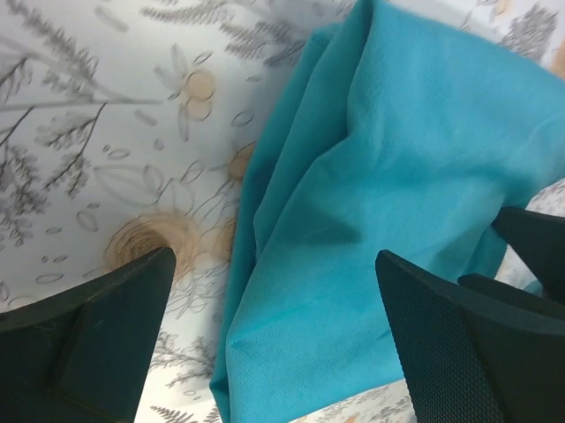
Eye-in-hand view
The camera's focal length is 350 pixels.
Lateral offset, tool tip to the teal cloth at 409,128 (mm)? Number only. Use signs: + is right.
+52
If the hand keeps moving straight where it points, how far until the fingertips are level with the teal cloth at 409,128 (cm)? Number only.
2.9
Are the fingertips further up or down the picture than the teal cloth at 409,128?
down
